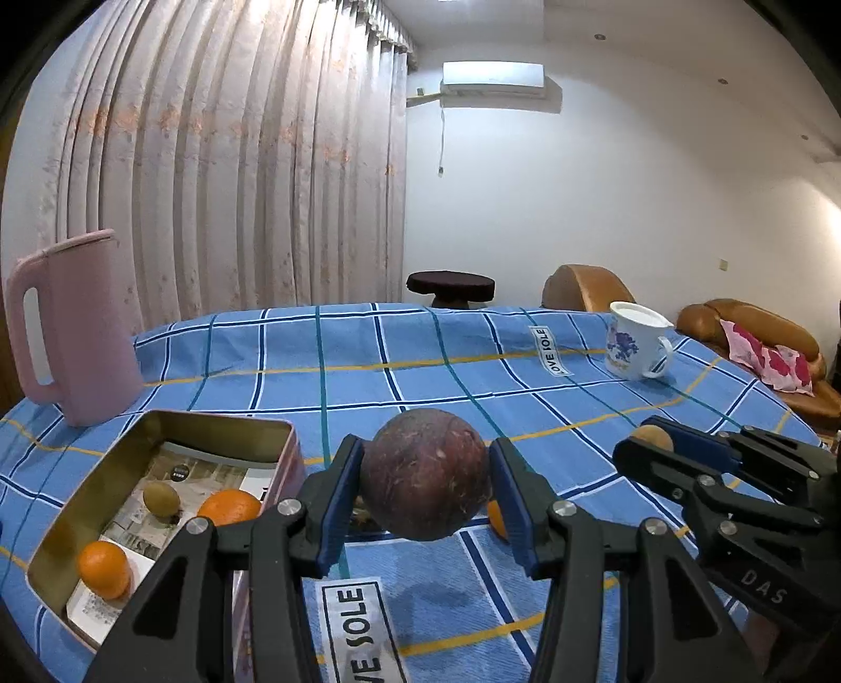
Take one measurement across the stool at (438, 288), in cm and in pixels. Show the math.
Actual size ≈ 59.7 cm
Endpoints: (406, 287), (494, 292)
Size in the image = √((494 - 406)² + (292 - 287)²) = 88 px
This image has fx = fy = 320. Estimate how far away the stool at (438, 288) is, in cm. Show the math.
Distance = focal length · actual size / size in the image = 320 · 59.7 / 88 = 217.1 cm
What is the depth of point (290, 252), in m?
1.305
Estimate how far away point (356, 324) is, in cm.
41.5
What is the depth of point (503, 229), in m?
2.409
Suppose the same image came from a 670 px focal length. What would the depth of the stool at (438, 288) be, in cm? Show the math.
Distance = focal length · actual size / size in the image = 670 · 59.7 / 88 = 454.5 cm
